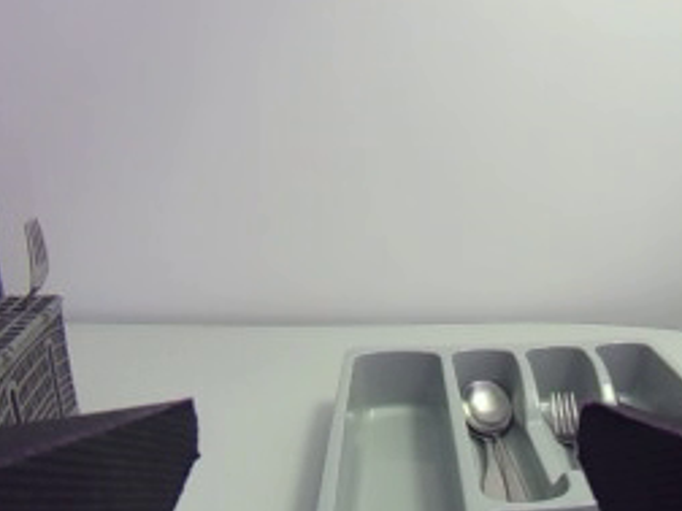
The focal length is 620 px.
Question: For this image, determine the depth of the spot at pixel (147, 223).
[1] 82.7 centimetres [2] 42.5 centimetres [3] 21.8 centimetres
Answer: [1]

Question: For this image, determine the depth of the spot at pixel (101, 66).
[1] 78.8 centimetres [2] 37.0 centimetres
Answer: [1]

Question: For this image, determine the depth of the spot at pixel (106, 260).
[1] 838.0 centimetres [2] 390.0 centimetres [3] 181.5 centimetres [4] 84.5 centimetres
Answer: [4]

